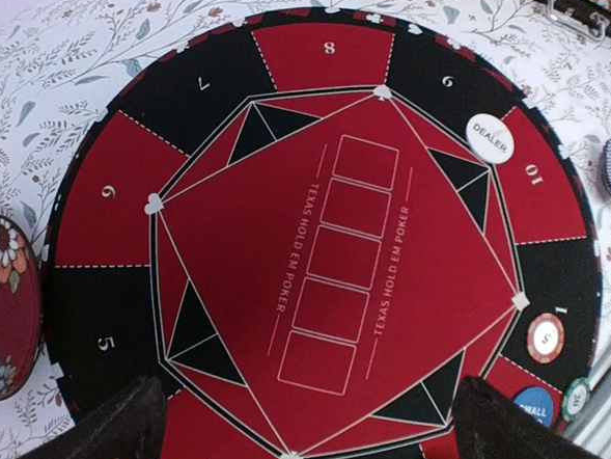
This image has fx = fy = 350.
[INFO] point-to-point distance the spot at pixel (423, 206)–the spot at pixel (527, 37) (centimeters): 26.8
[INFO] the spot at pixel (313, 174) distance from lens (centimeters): 25.5
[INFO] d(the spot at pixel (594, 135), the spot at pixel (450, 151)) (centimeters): 19.6
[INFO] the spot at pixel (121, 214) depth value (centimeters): 24.3
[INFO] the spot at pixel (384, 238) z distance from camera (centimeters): 24.5
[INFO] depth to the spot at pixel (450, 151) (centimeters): 26.4
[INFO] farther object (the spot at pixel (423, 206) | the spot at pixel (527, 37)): spot at pixel (527, 37)
